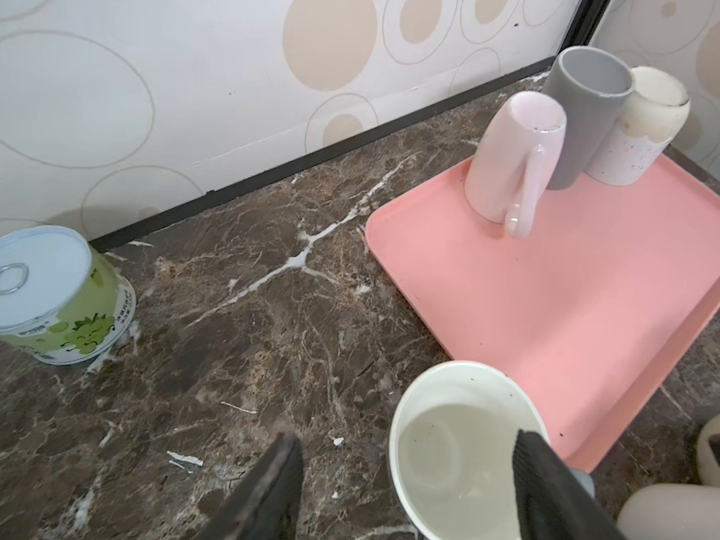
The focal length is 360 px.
Prompt: Is the pink tray at (x=591, y=290) closest to the right or left edge of the photo?
A. right
B. left
Response: A

Prompt: If the gripper slid straight sideways into the upright grey mug at (x=585, y=122), which side of the upright grey mug at (x=585, y=122), as the camera sees it, would take the hit, left or right?
A. right
B. left
Response: B

